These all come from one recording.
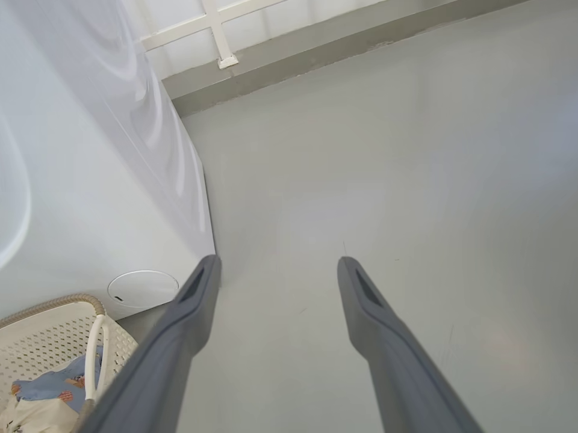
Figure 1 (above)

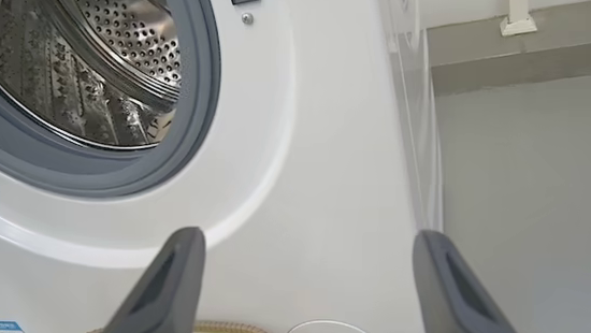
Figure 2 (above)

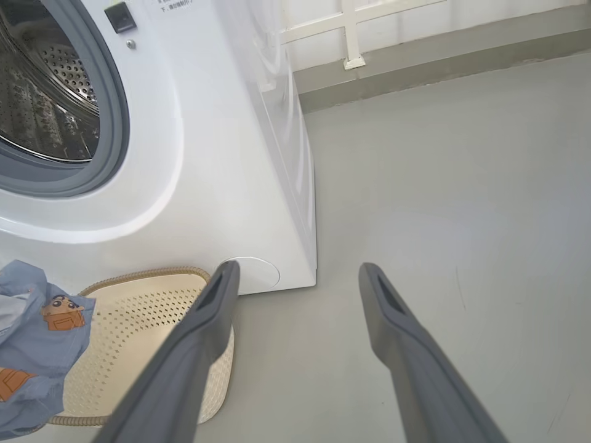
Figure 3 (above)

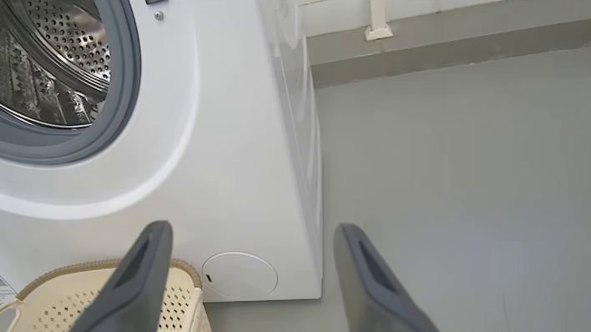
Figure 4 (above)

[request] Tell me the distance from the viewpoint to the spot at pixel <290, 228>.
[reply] Its depth is about 0.494 meters.
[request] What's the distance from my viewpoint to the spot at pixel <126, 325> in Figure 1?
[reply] It's about 0.510 meters away.
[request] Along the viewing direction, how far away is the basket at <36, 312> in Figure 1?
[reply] I'd estimate 0.408 meters.
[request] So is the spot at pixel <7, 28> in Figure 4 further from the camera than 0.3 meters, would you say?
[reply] yes
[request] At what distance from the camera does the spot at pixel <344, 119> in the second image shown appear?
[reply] Close to 0.389 meters.
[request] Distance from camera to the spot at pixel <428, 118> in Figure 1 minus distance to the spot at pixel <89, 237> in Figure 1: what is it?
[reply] That's about 0.328 meters.
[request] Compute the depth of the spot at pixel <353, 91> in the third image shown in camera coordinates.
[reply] I'd say 0.954 meters.
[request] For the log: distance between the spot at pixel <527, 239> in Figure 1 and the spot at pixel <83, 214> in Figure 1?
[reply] Roughly 0.610 meters in a straight line.
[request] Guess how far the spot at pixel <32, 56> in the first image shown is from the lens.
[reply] About 0.216 meters from the camera.
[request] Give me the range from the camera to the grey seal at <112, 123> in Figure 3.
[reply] I'd say 0.332 meters.
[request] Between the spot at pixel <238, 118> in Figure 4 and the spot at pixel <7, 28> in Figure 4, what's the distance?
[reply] I'd say 0.451 meters.
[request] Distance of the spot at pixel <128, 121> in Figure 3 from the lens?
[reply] 0.336 meters.
